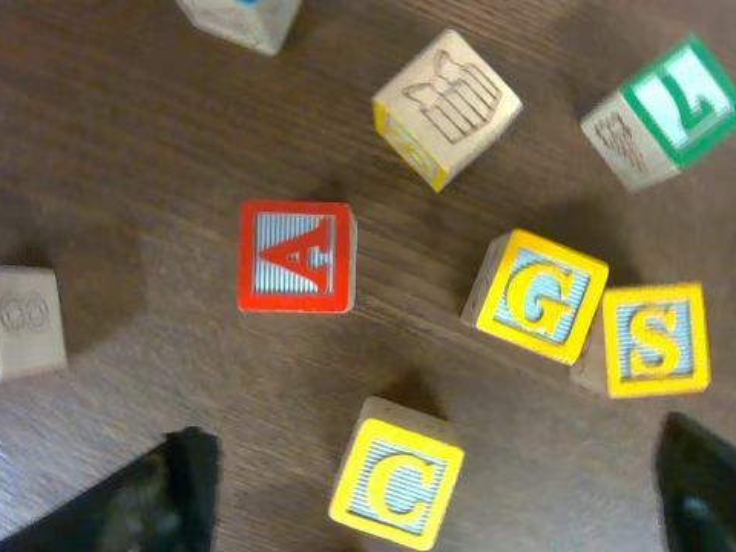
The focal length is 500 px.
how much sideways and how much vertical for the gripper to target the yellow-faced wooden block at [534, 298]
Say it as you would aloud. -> Right: three centimetres; up: zero centimetres
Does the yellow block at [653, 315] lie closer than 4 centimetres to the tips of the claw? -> Nope
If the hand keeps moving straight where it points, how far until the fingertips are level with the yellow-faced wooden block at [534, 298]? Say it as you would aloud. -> Five centimetres
